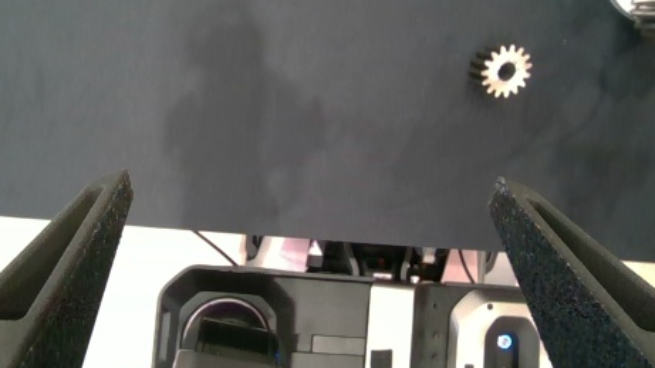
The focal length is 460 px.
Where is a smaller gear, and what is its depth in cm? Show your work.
Position in the image: (502, 66)
Edge pixels: (496, 49), (508, 97)
Apparent size = √((508 − 496)² + (97 − 49)²) = 49 px
Actual size ≈ 4.1 cm
Distance = focal length × actual size ÷ apparent size = 460 × 4.1 ÷ 49 = 38.5 cm
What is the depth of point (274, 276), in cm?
50.7
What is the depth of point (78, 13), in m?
0.361
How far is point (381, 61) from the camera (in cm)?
38.9
